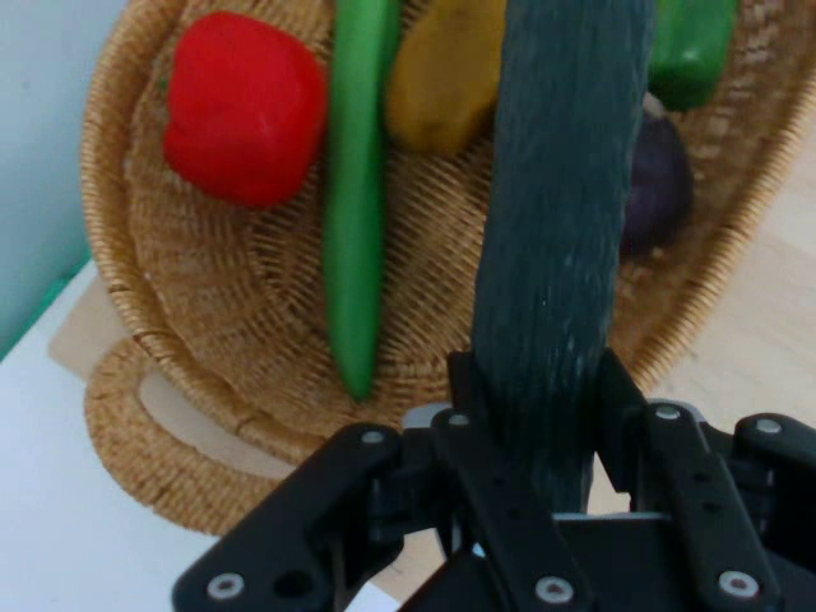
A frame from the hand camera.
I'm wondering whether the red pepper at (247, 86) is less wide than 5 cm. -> no
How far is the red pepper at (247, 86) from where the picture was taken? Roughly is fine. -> Close to 31 cm.
